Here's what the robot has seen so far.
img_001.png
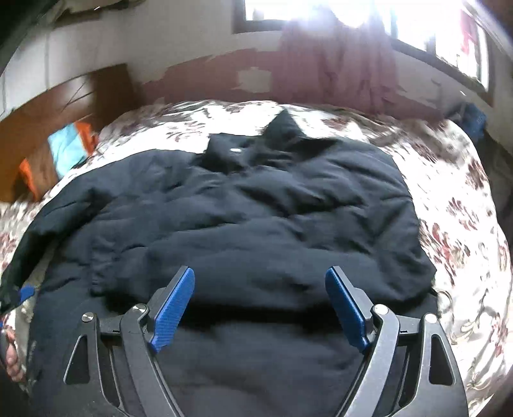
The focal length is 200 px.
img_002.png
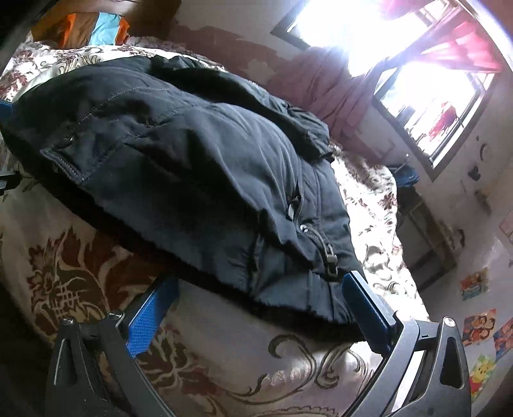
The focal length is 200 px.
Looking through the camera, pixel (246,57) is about 1093 millimetres away.
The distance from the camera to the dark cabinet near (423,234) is 1104 millimetres.
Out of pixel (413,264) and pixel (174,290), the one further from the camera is pixel (413,264).
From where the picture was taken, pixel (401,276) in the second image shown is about 505 millimetres away.
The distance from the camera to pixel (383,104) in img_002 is 1077 millimetres.
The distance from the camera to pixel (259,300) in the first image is 134 millimetres.
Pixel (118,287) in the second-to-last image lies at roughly 163 millimetres from the camera.
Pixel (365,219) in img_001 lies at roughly 173 millimetres from the camera.
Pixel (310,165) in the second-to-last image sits 246 millimetres from the camera.
